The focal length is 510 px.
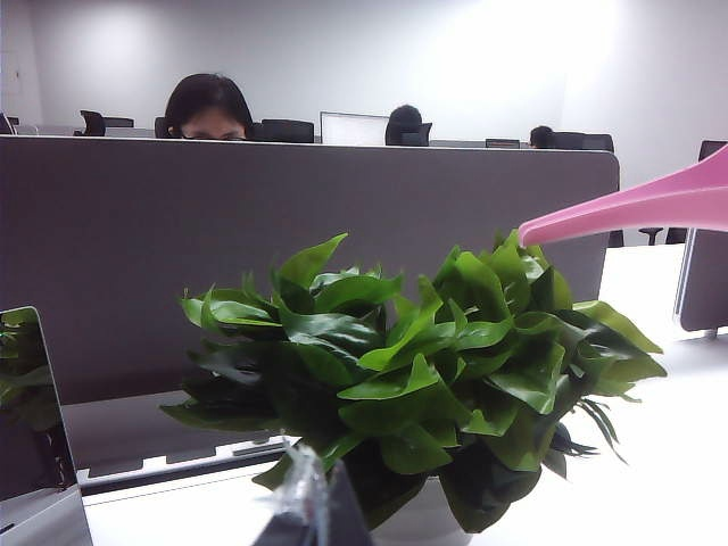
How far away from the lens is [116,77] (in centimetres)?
400.1

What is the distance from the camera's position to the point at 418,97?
4.632 m

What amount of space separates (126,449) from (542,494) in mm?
474

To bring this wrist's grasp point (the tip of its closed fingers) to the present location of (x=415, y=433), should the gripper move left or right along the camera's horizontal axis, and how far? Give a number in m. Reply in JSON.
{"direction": "right", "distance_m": 0.029}

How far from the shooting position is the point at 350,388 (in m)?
0.273

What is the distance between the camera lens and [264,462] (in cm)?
59.3

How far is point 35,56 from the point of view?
3855 millimetres

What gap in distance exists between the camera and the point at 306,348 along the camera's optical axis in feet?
0.950

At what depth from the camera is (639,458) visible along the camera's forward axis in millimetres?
607

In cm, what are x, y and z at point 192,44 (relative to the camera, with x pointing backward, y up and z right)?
(-408.7, 180.7, -142.4)

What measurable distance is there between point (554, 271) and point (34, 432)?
39.3cm

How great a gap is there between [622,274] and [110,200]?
1.332m

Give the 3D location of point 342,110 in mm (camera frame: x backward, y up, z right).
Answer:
(-4481, 1418, -267)

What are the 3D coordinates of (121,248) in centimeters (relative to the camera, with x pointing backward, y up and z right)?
(-59.0, 2.9, -28.7)

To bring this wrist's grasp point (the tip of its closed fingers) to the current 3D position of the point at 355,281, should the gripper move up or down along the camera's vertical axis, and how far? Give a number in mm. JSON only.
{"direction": "up", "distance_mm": 33}

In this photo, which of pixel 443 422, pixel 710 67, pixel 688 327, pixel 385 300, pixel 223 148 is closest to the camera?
pixel 443 422

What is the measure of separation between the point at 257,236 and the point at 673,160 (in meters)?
4.349

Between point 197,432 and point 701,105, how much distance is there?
4.449 metres

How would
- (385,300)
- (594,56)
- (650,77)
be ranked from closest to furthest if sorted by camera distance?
(385,300) < (650,77) < (594,56)

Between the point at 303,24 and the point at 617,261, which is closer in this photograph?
the point at 617,261

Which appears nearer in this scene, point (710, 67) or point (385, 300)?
point (385, 300)

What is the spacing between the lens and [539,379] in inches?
10.67

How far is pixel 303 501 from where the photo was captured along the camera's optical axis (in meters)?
0.084

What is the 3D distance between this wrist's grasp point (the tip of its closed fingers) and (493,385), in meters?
0.187

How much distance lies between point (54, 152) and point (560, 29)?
17.379 feet

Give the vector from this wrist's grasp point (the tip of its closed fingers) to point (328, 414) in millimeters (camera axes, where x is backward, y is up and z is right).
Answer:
(-193, -40, -16)

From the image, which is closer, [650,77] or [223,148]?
[223,148]
